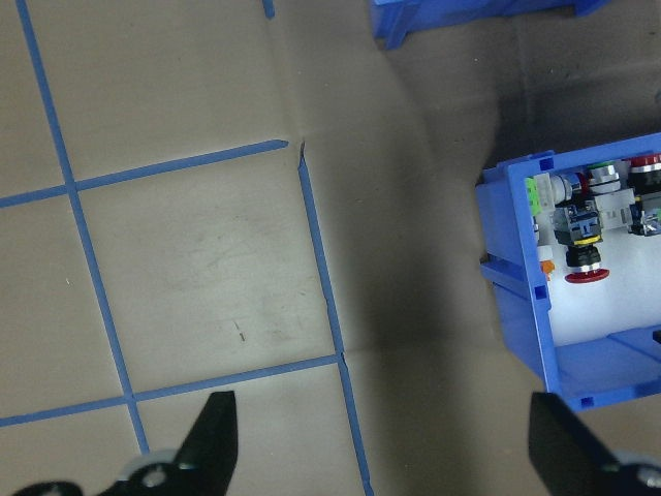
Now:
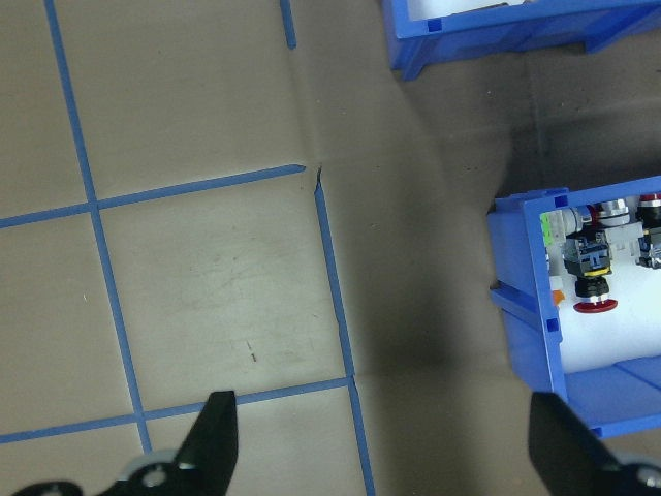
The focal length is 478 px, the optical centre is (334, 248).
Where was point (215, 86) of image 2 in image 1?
[191, 59]
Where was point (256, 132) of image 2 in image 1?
[236, 107]
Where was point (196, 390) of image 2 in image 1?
[185, 370]
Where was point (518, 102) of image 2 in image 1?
[506, 69]
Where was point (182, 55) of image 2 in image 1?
[156, 27]
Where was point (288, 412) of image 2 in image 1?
[279, 391]
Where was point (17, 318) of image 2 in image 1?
[0, 304]
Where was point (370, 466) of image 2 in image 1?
[362, 441]
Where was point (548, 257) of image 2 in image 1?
[538, 227]
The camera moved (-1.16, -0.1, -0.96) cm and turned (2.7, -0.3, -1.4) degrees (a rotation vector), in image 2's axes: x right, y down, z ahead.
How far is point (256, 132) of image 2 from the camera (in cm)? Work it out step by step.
In image 1: (236, 107)
Lens distortion: small
Without the rotation = (236, 107) rotated by (-2.7, 0.3, 1.4) degrees = (243, 129)
Disparity in x = 243 − 256 = -13 px
Pixels from centre = 243 − 334 = -91 px
Depth = (focal length × move right − pixels from centre × move ahead) ÷ disparity = (478 × (-1.16) − (-91) × (-0.96)) ÷ (-13) = (-554.48 − 87.36) ÷ (-13) = -641.84 ÷ (-13) = 49.4 cm
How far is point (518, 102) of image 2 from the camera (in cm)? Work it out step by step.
In image 1: (506, 69)
Lens distortion: small
Without the rotation = (506, 69) rotated by (-2.7, 0.3, 1.4) degrees = (510, 98)
Disparity in x = 510 − 518 = -8 px, too small to triangulate
Depth by eye ≈ 49.2 cm
